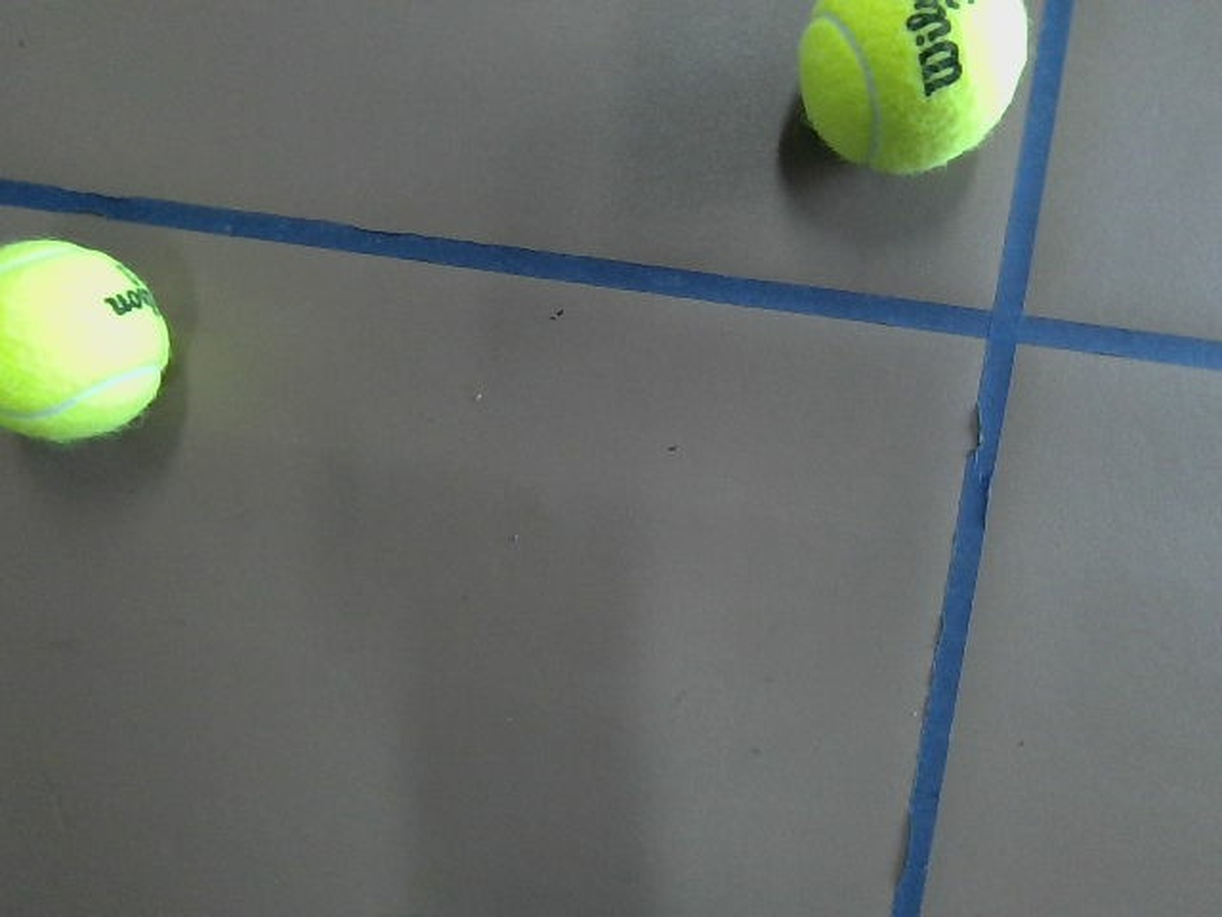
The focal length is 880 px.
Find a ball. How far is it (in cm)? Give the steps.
Location: (909, 81)
Endpoints: (800, 86), (1014, 86)
Size in the image = 1014 - 800 = 214 px
Real size ≈ 6.3 cm
Depth = focal length × real size / size in the image = 880 × 6.3 / 214 = 25.9 cm
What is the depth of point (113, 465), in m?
0.341
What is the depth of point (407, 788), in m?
0.337
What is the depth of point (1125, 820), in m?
0.317
